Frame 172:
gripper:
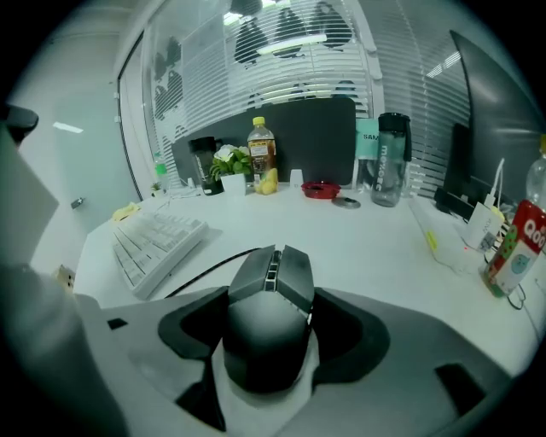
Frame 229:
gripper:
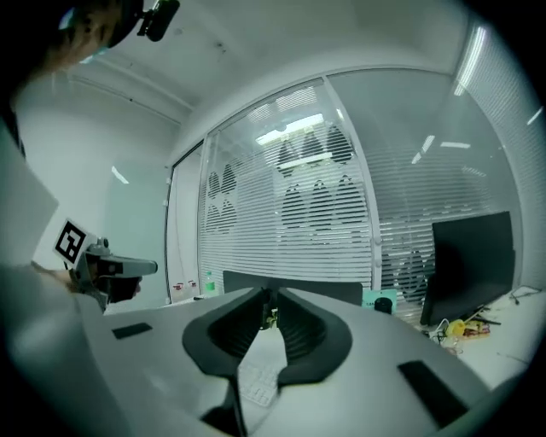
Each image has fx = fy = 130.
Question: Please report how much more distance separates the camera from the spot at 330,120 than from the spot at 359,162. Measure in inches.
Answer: 4.4

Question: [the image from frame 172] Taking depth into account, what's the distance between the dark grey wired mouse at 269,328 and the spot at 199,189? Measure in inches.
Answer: 24.0

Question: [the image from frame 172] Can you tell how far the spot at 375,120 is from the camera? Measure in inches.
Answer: 9.0

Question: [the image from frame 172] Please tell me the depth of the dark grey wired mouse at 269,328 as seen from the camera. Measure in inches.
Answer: 2.7

